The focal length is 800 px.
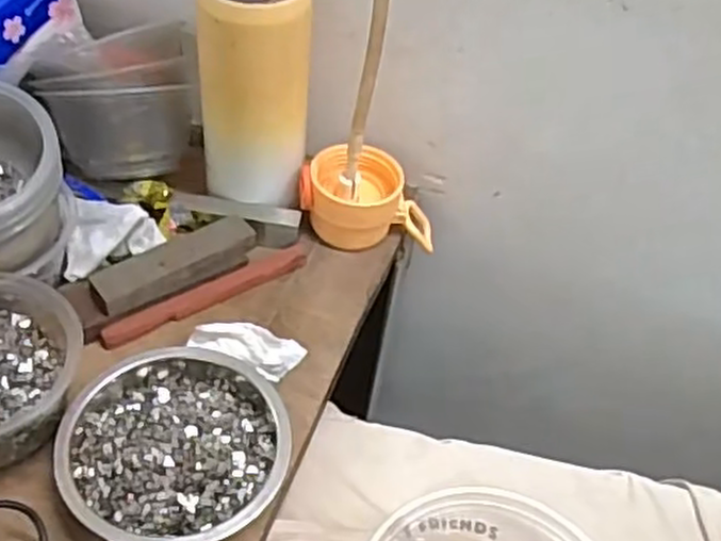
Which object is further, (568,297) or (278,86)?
(568,297)

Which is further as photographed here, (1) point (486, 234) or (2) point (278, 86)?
(1) point (486, 234)

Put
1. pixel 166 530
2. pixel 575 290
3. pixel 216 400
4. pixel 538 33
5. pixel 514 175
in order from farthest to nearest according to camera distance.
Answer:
pixel 575 290, pixel 514 175, pixel 538 33, pixel 216 400, pixel 166 530

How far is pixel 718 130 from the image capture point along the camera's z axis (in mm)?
530

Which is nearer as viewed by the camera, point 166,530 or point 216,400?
point 166,530

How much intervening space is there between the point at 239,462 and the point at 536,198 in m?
0.31

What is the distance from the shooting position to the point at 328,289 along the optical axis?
0.56 meters

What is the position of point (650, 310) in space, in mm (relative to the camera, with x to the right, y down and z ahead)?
(235, 33, 657)

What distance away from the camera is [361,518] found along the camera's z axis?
46.9cm

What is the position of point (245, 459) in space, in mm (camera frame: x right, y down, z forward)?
(-62, 103, 425)

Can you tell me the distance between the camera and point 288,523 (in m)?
0.46

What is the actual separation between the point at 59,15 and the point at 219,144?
149mm

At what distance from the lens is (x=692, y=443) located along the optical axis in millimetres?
729

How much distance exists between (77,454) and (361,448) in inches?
7.09

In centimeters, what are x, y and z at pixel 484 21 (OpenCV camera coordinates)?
(7.9, -16.0, 52.9)

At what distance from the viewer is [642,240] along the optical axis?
0.61 meters

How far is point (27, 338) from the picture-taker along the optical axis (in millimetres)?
447

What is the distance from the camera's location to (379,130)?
0.60 meters

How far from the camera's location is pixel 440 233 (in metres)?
0.68

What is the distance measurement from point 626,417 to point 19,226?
21.50 inches

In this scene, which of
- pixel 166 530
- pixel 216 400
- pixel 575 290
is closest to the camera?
pixel 166 530

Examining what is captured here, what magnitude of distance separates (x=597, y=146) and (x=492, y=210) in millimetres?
98

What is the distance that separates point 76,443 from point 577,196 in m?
0.39
